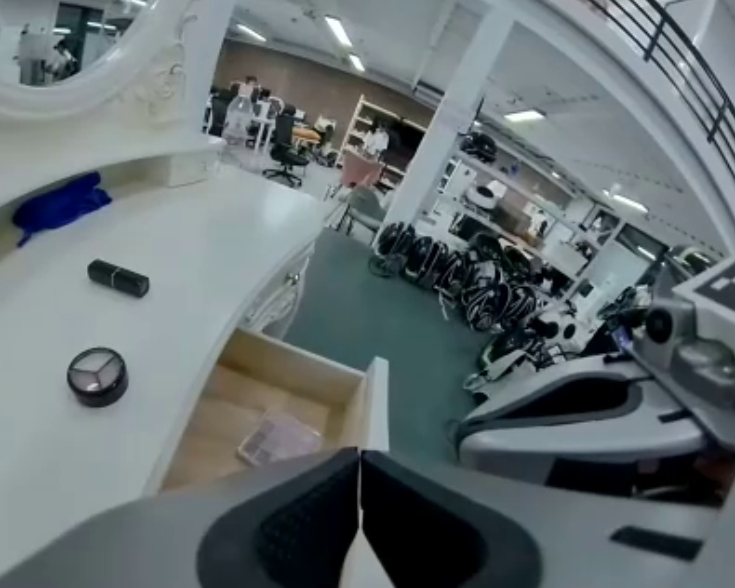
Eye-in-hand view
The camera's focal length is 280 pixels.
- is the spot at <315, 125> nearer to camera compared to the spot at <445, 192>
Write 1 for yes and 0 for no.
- 0
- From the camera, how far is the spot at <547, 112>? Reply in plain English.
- About 315 centimeters.
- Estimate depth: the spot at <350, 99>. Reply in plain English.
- 443 centimeters.
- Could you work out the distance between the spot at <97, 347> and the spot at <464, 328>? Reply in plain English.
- I'd say 231 centimeters.
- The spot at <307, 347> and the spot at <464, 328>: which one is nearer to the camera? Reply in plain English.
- The spot at <307, 347> is closer to the camera.
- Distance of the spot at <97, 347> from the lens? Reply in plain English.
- Maybe 19 centimeters.
